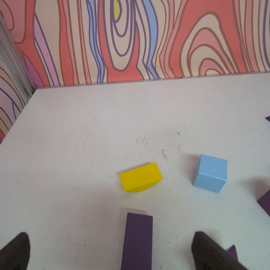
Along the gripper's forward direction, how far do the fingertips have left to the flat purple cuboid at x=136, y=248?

5.0 cm

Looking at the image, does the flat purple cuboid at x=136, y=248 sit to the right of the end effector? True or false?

True

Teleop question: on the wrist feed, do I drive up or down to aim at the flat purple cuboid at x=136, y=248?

Down

